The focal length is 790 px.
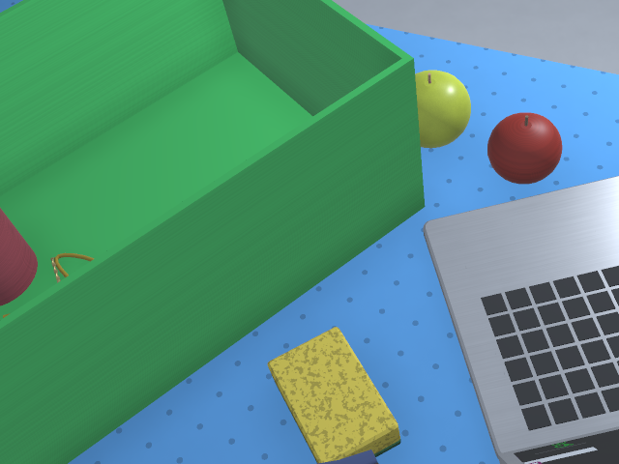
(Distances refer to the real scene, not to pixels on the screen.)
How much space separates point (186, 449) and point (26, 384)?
0.13 metres

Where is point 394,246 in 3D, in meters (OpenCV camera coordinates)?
(0.072, 0.012, 0.675)

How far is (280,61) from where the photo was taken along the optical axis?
0.76 m

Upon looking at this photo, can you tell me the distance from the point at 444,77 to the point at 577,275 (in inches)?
8.16

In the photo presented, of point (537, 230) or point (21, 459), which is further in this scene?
point (537, 230)

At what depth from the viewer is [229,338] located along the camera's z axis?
634mm

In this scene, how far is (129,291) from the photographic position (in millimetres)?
527

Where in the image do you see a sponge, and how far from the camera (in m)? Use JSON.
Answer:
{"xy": [334, 399], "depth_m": 0.565}

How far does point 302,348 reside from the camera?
1.947 ft

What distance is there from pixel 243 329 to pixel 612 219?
12.20 inches

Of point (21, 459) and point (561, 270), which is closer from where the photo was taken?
point (21, 459)

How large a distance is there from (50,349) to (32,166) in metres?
0.32

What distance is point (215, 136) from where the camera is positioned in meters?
0.78

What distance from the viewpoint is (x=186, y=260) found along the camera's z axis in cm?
54.3

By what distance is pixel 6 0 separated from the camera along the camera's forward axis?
0.99 meters

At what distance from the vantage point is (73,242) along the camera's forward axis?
2.399ft

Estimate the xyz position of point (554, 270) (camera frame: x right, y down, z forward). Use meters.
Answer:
(0.192, 0.030, 0.622)

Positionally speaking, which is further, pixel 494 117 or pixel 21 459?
pixel 494 117
